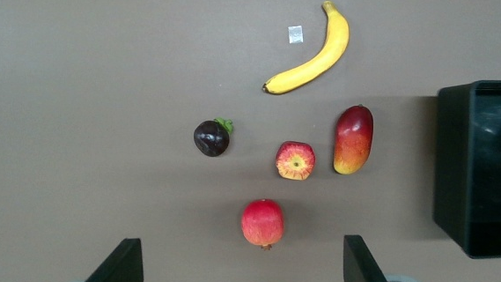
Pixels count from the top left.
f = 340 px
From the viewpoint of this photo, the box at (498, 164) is 61.7 cm away.
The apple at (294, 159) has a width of 6.6 cm.
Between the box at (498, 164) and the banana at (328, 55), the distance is 37.4 cm.
